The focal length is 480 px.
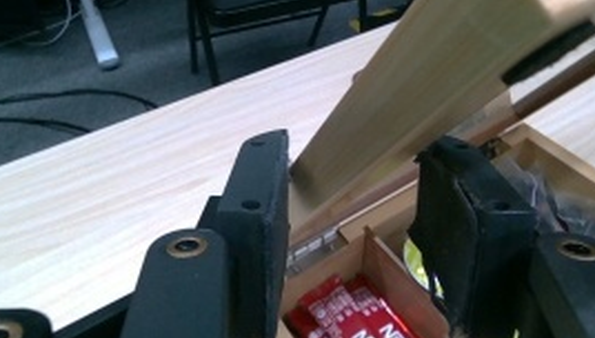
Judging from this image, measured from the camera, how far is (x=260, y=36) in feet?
5.88

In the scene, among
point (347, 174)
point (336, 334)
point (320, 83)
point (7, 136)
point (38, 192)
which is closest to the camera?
point (347, 174)

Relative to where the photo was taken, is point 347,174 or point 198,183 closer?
point 347,174

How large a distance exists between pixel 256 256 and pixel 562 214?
10.77 inches

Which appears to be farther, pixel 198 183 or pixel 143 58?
pixel 143 58

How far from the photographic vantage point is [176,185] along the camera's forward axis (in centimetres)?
40.0

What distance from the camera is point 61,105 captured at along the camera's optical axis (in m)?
1.52

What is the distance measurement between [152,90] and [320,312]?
1440mm

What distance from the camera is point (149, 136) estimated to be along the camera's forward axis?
1.462 feet

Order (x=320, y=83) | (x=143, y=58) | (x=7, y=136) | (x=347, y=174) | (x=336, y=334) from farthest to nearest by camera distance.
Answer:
(x=143, y=58)
(x=7, y=136)
(x=320, y=83)
(x=336, y=334)
(x=347, y=174)

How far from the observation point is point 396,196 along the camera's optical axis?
0.28 m

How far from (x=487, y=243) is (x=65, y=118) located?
1.59m

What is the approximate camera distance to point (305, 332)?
0.26 meters

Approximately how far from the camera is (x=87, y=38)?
1.81 meters

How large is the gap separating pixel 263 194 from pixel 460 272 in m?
0.04

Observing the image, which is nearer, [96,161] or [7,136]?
[96,161]

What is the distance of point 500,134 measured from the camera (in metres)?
0.32

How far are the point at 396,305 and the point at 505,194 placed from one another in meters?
0.21

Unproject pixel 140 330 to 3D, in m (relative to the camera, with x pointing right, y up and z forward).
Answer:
(-0.018, -0.018, 0.056)

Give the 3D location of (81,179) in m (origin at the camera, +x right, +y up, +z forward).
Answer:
(-0.181, -0.008, 0.410)

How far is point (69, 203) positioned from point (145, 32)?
5.264 ft

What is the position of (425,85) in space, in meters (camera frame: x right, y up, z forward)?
(0.018, 0.012, 0.066)

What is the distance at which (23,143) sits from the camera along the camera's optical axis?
4.589 ft
